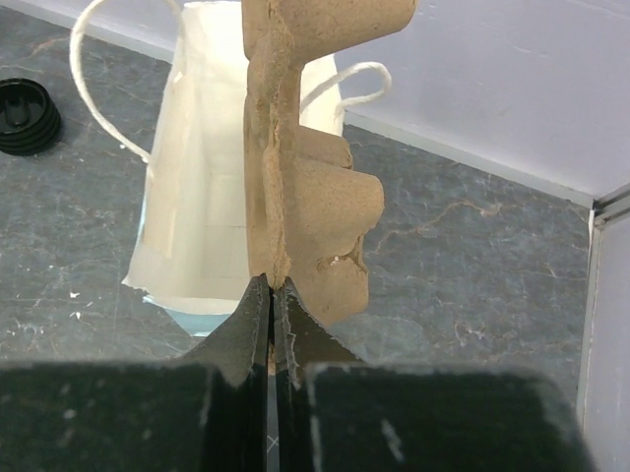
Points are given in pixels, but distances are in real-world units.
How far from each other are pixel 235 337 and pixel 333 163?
0.10m

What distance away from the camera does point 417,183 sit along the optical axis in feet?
1.95

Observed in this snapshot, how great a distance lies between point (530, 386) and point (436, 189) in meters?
0.59

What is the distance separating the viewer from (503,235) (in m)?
0.59

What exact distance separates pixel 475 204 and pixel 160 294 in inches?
18.84

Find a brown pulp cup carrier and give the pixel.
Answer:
(305,148)

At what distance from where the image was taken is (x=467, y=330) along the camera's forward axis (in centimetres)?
53.7

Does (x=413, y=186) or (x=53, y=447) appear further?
(x=413, y=186)

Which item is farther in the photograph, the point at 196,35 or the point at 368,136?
the point at 368,136

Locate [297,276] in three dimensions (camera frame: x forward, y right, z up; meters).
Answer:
(0.149, -0.006, -0.014)

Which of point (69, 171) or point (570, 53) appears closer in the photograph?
point (570, 53)

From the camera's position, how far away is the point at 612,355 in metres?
0.55

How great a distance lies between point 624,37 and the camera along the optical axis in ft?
1.42

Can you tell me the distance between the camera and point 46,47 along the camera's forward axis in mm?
579

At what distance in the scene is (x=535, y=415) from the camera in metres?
0.03

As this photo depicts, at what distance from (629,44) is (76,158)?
626mm

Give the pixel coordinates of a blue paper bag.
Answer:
(197, 197)

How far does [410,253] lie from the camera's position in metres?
0.56

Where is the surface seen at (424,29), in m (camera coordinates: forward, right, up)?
(0.480, 0.120, 0.228)
